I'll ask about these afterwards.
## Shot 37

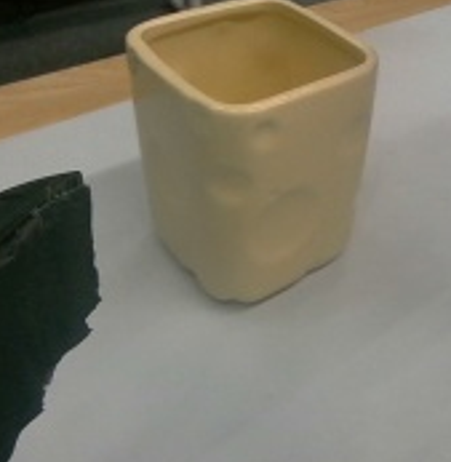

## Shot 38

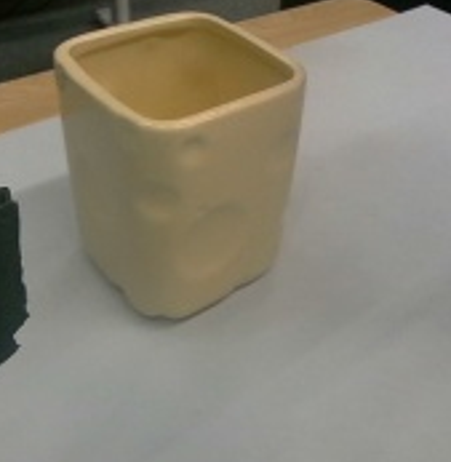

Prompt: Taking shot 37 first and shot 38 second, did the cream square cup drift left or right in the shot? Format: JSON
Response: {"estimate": "left"}

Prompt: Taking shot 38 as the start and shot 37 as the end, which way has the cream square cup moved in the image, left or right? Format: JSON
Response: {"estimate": "right"}

